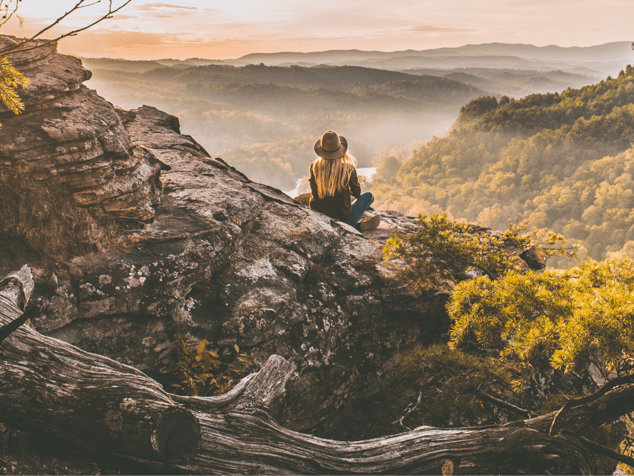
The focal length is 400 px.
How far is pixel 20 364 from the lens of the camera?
261cm

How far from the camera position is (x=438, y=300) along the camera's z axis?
5.98 m

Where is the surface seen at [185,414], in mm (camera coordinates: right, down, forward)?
(-938, 1256, 2767)

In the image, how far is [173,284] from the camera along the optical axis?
4520mm

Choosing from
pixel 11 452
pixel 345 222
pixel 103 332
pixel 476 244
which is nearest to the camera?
pixel 11 452

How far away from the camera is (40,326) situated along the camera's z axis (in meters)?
3.64

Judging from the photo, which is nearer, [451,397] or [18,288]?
[18,288]

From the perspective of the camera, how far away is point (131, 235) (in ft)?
15.7

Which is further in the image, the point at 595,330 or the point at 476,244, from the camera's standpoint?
the point at 476,244

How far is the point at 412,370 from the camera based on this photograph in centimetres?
493

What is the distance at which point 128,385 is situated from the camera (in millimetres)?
2765

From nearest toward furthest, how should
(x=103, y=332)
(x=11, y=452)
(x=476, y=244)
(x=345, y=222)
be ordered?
1. (x=11, y=452)
2. (x=103, y=332)
3. (x=476, y=244)
4. (x=345, y=222)

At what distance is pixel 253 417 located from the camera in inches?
123

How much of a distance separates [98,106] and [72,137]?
0.95 meters

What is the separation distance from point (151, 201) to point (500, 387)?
203 inches

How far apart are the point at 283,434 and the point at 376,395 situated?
2407 mm

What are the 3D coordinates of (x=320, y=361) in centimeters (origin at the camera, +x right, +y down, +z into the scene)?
(4, 154, 496)

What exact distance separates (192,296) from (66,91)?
3.13 meters

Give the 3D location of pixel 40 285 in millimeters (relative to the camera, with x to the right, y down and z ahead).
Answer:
(-2802, 479, 3856)

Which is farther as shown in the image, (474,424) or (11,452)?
(474,424)

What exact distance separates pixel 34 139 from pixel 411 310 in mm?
5272

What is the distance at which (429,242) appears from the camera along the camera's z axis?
5.72 meters

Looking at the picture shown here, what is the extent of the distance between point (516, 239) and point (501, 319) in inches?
97.7
